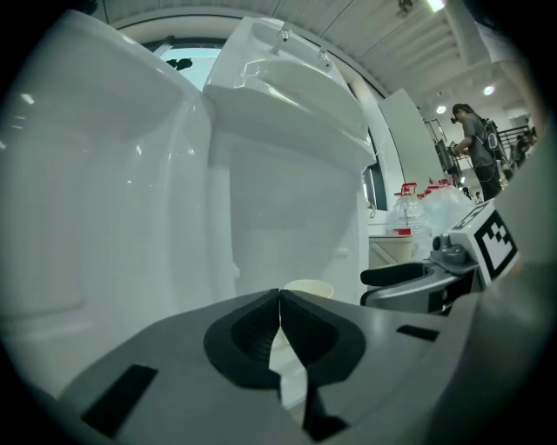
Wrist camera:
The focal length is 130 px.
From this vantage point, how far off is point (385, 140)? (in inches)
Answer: 45.7 inches.
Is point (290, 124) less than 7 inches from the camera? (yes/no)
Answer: Yes.
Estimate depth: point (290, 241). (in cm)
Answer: 33.4 centimeters.
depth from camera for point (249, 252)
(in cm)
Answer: 29.1 centimeters.
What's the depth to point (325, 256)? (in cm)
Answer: 29.6 centimeters.
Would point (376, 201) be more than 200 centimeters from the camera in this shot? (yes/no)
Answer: No.
